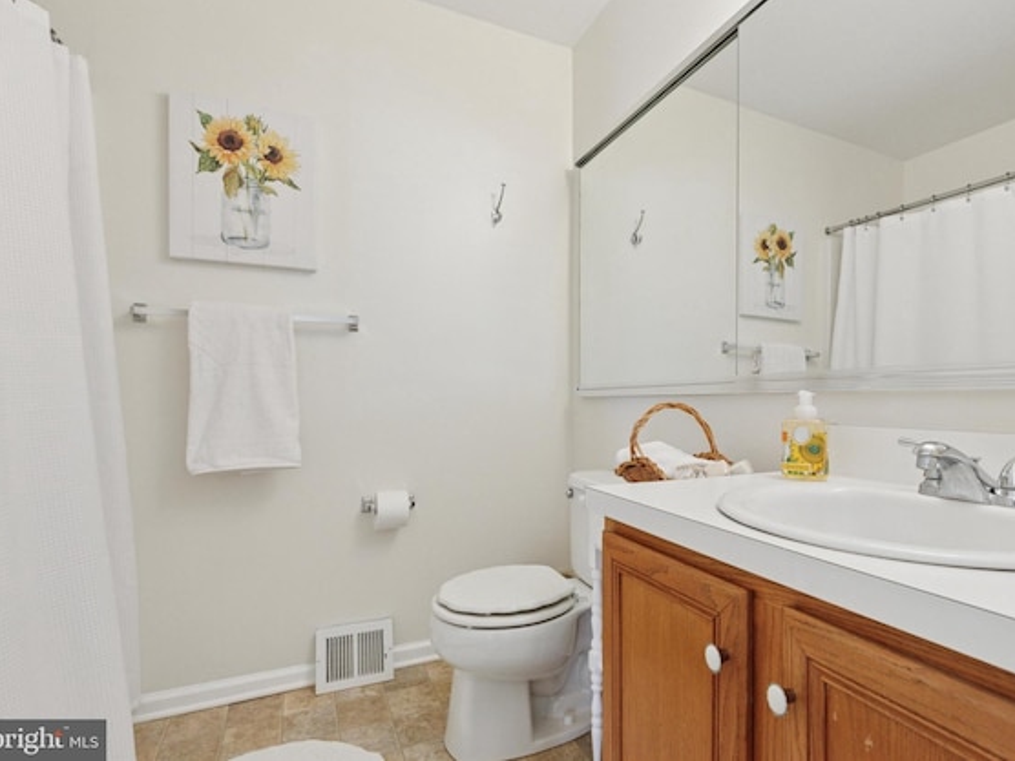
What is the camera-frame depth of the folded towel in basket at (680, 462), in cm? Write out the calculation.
Edge pixels: (615, 467), (730, 466)
Physical size across the view ≈ 27.7 cm
Apparent size = sqrt((730 - 615)^2 + (467 - 466)^2) = 115 px
Focal length ≈ 550 px
Distance = focal length * physical size / apparent size = 550 * 27.7 / 115 = 132.5 cm
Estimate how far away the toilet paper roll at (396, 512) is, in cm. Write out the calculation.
Edge pixels: (393, 490), (393, 529)
Physical size across the view ≈ 13.4 cm
Apparent size = 529 - 490 = 39 px
Distance = focal length * physical size / apparent size = 550 * 13.4 / 39 = 189.0 cm
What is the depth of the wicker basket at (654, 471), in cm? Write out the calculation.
Edge pixels: (616, 466), (731, 466)
Physical size across the view ≈ 27.2 cm
Apparent size = 731 - 616 = 115 px
Distance = focal length * physical size / apparent size = 550 * 27.2 / 115 = 130.1 cm
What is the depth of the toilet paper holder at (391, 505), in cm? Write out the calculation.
Edge pixels: (360, 505), (414, 505)
Physical size across the view ≈ 18.9 cm
Apparent size = 414 - 360 = 54 px
Distance = focal length * physical size / apparent size = 550 * 18.9 / 54 = 192.5 cm
